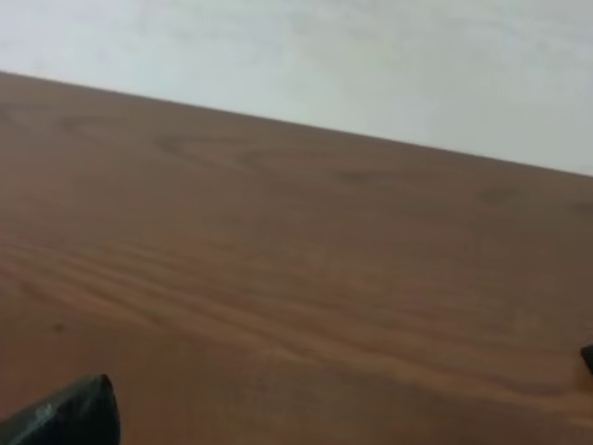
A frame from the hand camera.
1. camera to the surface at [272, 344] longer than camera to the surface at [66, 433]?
yes
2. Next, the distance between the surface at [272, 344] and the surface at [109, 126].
I'd say 37.0 cm.
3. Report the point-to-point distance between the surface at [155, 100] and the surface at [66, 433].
Just about 64.1 cm.
